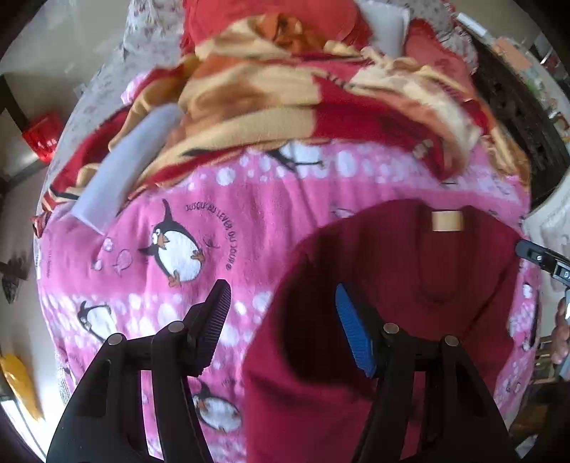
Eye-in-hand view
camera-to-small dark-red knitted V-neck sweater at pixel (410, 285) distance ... 14.4 centimeters
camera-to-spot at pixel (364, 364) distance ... 6.7 centimeters
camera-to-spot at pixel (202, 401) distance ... 12.0 centimeters
